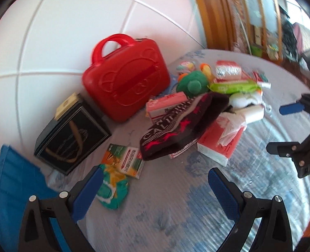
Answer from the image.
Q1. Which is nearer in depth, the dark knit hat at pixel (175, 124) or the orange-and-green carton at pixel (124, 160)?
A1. The dark knit hat

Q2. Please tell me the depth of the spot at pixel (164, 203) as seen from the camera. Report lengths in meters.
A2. 0.261 m

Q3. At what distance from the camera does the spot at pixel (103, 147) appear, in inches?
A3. 17.2 in

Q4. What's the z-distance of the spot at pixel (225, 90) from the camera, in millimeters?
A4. 316 mm

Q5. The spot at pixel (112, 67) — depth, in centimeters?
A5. 34.5 cm

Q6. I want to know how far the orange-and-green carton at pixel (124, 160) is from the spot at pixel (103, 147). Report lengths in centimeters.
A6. 13.3 cm

